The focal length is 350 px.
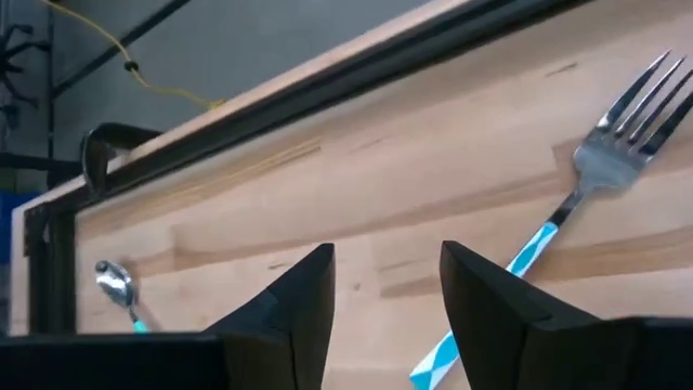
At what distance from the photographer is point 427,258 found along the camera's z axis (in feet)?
0.72

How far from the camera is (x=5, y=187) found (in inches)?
96.56

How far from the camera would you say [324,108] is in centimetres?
26.4

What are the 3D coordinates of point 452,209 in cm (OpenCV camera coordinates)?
(6.0, 0.9, 21.4)

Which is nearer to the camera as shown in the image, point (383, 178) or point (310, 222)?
point (383, 178)

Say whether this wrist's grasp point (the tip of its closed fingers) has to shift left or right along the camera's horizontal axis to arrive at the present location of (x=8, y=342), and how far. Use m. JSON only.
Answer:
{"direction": "left", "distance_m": 0.045}

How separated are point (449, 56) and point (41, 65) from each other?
11.373ft

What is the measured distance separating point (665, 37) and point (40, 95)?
347.6 centimetres

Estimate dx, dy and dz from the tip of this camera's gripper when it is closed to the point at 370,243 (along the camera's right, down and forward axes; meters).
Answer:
(0.002, 0.014, 0.129)

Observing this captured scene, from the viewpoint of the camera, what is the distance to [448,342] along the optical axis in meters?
0.20

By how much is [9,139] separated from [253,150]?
3.55 metres

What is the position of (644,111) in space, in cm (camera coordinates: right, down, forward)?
(14.4, -4.1, 17.1)

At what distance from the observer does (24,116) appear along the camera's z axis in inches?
104.06

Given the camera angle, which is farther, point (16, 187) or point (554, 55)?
point (16, 187)

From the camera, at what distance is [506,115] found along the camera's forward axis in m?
0.20

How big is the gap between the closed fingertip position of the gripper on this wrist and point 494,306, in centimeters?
4.3

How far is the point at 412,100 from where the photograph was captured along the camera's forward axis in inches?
9.13

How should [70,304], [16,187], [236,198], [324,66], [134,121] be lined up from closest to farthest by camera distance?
[324,66] → [236,198] → [70,304] → [134,121] → [16,187]

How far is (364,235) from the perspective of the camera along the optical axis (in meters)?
0.24

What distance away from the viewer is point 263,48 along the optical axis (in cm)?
151.0

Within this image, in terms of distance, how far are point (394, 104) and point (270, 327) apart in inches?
7.95

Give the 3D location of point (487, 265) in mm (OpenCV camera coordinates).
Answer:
(33, 17, 86)

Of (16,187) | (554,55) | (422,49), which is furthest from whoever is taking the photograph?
(16,187)

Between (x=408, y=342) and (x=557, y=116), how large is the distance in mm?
158

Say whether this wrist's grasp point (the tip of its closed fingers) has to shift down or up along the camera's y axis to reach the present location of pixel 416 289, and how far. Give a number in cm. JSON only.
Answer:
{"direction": "down", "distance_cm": 4.1}

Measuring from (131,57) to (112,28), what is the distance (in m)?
0.34
